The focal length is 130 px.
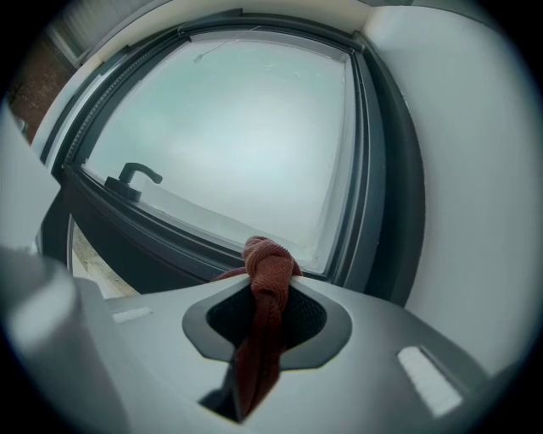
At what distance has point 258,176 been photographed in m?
0.212

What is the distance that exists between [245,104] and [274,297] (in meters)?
0.334

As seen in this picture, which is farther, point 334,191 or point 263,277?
point 334,191

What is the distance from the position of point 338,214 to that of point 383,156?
0.354ft

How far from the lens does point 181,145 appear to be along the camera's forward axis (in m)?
0.205

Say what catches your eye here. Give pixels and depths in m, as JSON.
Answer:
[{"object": "bottom rail", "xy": [170, 246], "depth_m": 0.113}, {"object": "cloth", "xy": [268, 265], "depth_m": 0.087}]

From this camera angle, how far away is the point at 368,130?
0.147 m

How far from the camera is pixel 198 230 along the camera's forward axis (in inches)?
6.85

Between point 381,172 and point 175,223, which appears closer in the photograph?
point 381,172

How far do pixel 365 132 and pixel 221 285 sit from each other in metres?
0.271

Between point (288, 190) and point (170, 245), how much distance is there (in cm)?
18.7

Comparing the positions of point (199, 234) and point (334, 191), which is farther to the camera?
point (334, 191)

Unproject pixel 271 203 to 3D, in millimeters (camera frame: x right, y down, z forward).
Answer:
(-1, -16, 210)

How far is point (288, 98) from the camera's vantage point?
0.237 metres

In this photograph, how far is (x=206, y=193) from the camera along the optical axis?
201 millimetres

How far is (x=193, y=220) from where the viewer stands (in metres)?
0.193

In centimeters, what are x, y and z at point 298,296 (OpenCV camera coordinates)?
(1.7, 5.2, 7.1)

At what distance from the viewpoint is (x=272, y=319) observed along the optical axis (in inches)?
2.75
